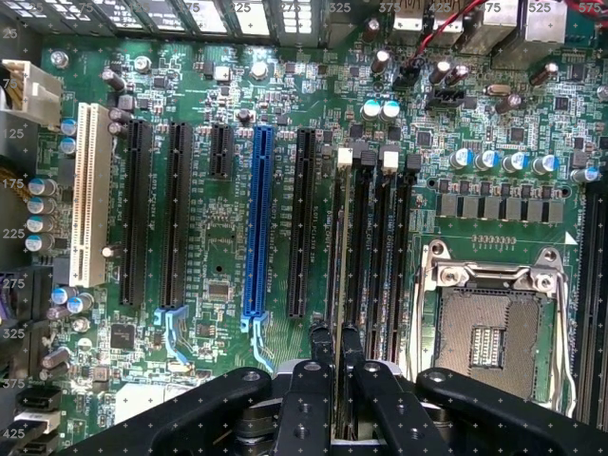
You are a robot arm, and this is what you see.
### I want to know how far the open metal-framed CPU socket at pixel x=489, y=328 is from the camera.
18.3 centimetres

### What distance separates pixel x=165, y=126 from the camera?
18.6 centimetres

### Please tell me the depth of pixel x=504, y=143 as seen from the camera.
18.3 centimetres

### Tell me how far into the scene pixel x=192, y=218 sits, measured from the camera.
18.7 centimetres

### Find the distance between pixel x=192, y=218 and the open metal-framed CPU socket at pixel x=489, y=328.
15.7 centimetres

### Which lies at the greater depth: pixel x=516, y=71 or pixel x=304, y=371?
pixel x=516, y=71

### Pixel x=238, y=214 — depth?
18.6 centimetres

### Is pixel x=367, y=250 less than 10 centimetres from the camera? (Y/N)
N

